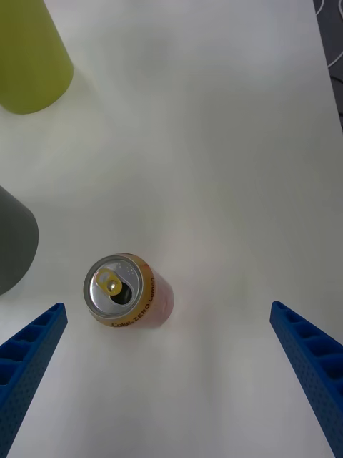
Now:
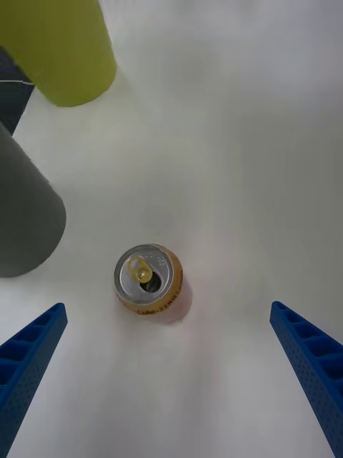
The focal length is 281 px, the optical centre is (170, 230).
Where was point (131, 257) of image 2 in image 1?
[99, 271]
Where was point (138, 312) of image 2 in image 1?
[113, 325]
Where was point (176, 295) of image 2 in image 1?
[149, 304]
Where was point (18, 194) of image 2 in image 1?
out of view
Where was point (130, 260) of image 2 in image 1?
[98, 273]
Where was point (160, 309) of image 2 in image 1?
[134, 319]
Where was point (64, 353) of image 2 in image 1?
[52, 370]
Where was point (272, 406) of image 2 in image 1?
[262, 395]
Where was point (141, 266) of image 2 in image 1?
[110, 278]
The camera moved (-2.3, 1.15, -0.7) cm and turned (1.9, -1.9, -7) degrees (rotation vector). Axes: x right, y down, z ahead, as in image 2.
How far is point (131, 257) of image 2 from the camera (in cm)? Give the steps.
Match in image 1: (99, 271)
Lens distortion: small
Without the rotation = (99, 271) rotated by (-1.9, 1.9, 7) degrees = (103, 272)
Shift in x = 103 - 131 = -28 px
Pixels from centre = 103 - 170 = -67 px
Depth = (focal length × move right - pixels from centre × move ahead) / shift = (281 × (-2.3) - (-67) × (-0.7)) / (-28) = (-646.3 - 46.9) / (-28) = -693.2 / (-28) = 24.8 cm
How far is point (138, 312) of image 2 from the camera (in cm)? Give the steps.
Match in image 1: (113, 325)
Lens distortion: small
Without the rotation = (113, 325) rotated by (-1.9, 1.9, 7) degrees = (110, 328)
Shift in x = 110 - 138 = -28 px
Pixels from centre = 110 - 170 = -60 px
Depth = (focal length × move right - pixels from centre × move ahead) / shift = (281 × (-2.3) - (-60) × (-0.7)) / (-28) = (-646.3 - 42) / (-28) = -688.3 / (-28) = 24.6 cm
